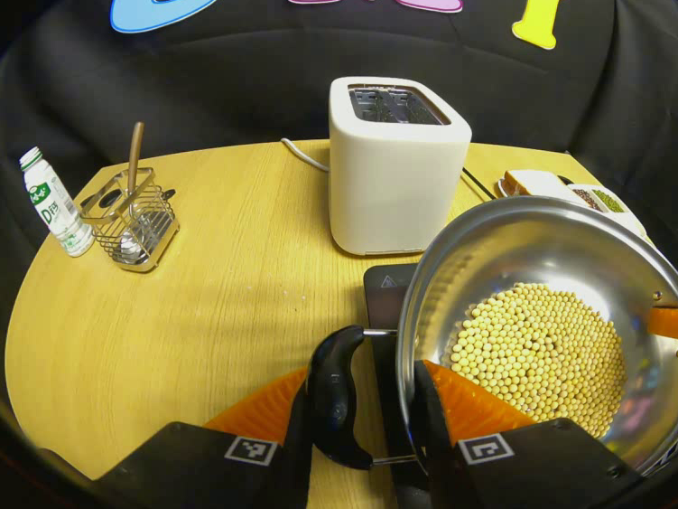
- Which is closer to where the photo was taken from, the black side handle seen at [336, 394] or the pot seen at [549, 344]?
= black side handle
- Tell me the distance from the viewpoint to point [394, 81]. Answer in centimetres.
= 31.0
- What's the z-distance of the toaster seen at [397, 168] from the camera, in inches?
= 9.0
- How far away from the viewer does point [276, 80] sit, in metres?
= 0.509
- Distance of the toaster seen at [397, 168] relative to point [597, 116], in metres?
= 0.928
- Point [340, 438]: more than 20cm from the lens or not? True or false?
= false
